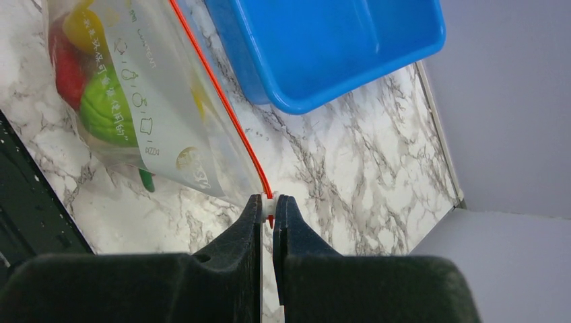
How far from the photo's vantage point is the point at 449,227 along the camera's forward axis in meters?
0.729

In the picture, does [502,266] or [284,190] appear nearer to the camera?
[284,190]

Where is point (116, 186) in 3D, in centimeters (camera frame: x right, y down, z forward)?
(-21.0, 2.7, 35.4)

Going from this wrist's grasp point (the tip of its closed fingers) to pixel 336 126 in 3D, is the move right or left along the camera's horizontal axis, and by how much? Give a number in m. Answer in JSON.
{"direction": "right", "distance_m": 0.097}

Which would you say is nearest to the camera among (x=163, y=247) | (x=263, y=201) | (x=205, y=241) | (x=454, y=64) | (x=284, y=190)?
(x=263, y=201)

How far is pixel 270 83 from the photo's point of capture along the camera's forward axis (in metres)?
0.327

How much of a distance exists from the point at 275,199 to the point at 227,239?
49 mm

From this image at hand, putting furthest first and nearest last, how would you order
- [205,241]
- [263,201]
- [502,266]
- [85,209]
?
[502,266]
[205,241]
[85,209]
[263,201]

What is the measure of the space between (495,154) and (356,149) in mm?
359

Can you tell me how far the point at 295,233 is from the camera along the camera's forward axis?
0.091 meters

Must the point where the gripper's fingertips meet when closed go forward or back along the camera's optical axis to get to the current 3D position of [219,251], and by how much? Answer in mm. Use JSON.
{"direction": "back", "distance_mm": 72}

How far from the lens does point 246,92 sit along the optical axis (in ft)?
1.416

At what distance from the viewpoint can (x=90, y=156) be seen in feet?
1.119

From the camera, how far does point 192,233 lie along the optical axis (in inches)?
15.78

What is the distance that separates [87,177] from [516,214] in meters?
0.860

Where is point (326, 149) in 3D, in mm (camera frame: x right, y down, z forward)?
(71, -25, 527)

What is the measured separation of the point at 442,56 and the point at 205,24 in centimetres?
52.8

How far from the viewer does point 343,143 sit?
0.548m

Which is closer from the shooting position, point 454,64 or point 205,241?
point 205,241

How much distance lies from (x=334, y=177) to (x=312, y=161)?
5.8 centimetres

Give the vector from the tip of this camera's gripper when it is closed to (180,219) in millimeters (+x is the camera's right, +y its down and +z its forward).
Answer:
(-137, 57, 243)

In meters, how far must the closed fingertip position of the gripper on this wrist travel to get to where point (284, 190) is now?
0.330

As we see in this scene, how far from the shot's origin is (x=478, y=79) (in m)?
0.619

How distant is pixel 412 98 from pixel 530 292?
428mm

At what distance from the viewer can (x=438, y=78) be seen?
0.686 metres

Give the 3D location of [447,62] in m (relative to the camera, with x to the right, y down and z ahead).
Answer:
(0.360, -0.227, 0.653)

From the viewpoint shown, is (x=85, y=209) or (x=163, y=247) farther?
(x=163, y=247)
